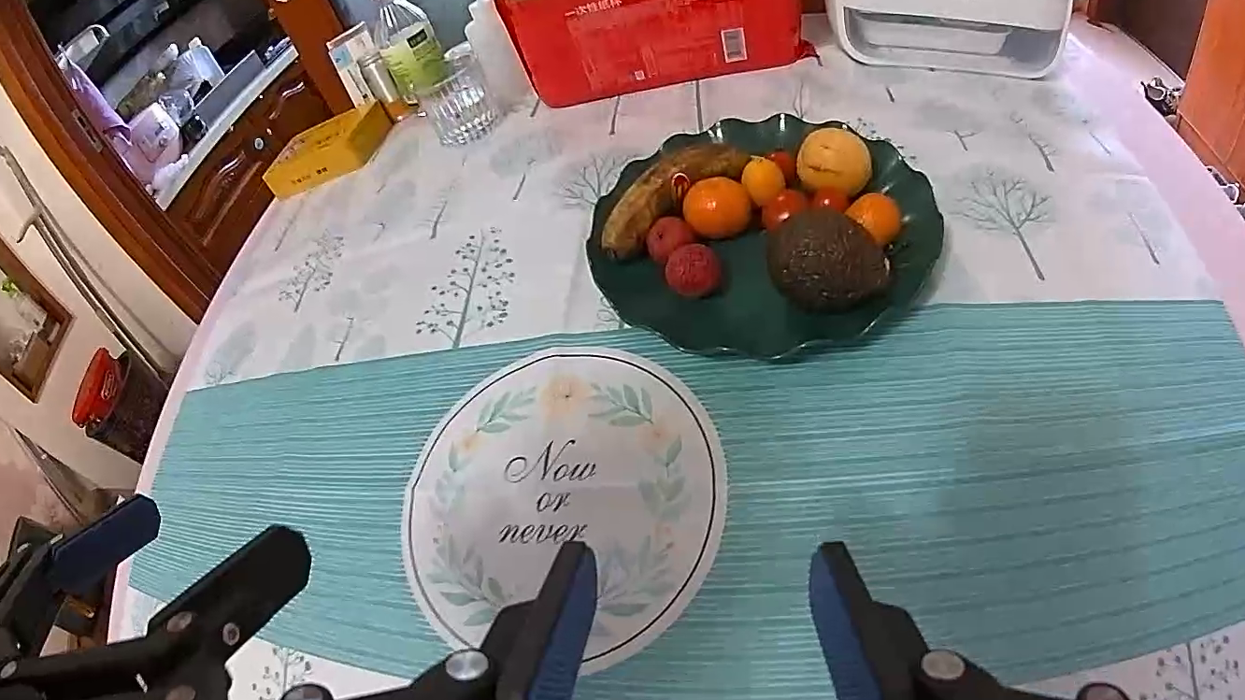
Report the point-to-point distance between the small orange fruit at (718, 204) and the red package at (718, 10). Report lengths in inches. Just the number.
10.2
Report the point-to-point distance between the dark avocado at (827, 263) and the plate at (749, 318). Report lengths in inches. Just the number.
2.6
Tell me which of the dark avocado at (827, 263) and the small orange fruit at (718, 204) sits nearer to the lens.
dark avocado
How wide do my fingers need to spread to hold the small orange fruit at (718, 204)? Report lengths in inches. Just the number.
1.8
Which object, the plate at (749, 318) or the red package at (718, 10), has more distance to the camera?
red package
